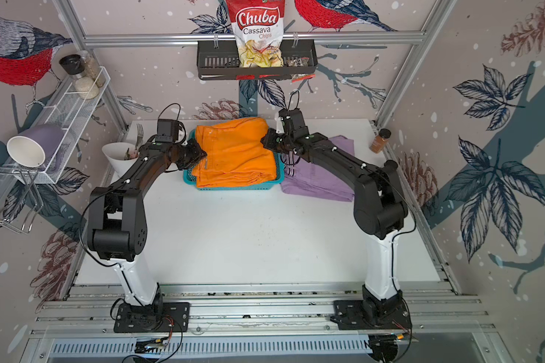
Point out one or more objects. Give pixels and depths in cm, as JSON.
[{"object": "red cassava chips bag", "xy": [256, 18], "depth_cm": 81.5}, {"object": "lilac mug on rack", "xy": [35, 146], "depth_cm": 61.7}, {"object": "black lidded jar", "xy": [73, 64], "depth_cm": 79.4}, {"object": "brown spice bottle", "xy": [377, 145], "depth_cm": 109.3}]
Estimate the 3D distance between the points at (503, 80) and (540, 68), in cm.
8.4
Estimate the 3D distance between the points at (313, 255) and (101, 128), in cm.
95.8
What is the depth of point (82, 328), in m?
0.739
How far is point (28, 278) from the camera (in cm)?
73.9
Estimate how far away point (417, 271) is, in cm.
82.4
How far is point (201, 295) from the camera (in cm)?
81.4
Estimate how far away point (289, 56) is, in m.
0.962
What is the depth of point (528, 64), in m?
0.626
